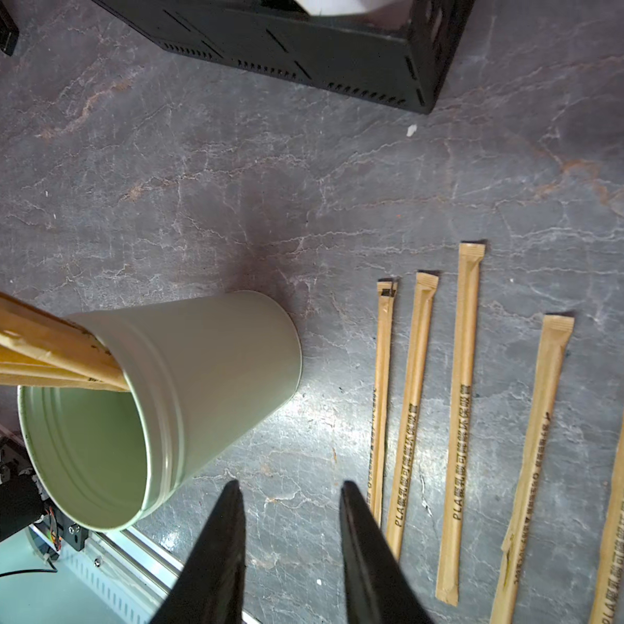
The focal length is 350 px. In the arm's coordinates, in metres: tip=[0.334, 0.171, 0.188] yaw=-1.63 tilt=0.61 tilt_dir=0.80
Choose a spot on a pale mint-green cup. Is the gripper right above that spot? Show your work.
Pale mint-green cup: pixel (208, 354)
Going straight down, the gripper lands at: (411, 365)
Gap right in the picture ≈ -0.093 m
Gap up in the picture ≈ 0.018 m
Picture right, in the arm's axes = (cos(yaw), sin(yaw)) = (cos(-1.63), sin(-1.63)) = (-0.059, -0.998)
Picture up, in the arm's axes = (-sin(yaw), cos(yaw)) = (0.998, -0.059)
Move = gap right × picture right + gap up × picture up = -0.093 × (-0.059, -0.998) + 0.018 × (0.998, -0.059) = (0.023, 0.092) m
New position = tip + move = (0.334, 0.171) + (0.023, 0.092) = (0.357, 0.263) m
Distance to move = √(0.023² + 0.092²) = 0.095 m
Lined up (within 0.02 m)? 0.095 ≥ 0.02, so no
